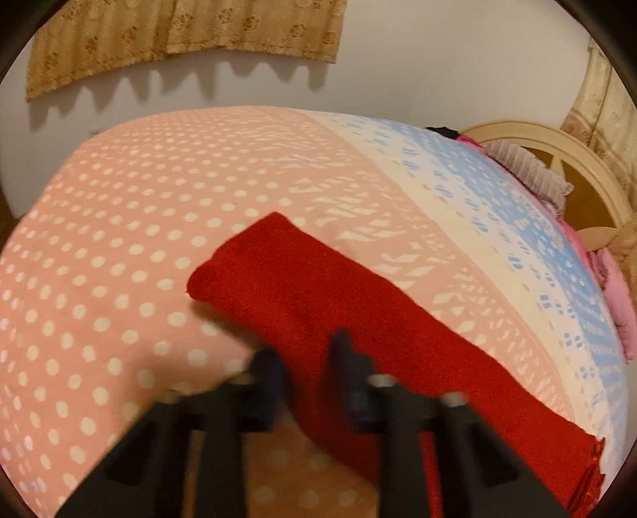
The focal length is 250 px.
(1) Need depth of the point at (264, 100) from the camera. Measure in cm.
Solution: 94.6
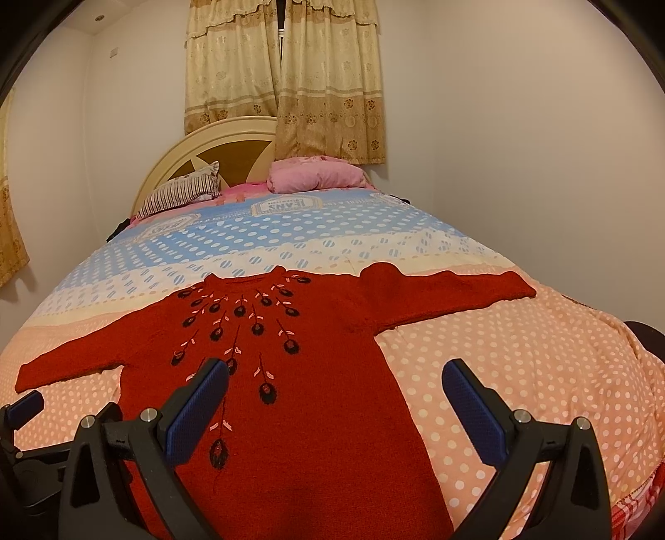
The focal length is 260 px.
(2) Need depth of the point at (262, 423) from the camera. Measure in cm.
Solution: 22.1
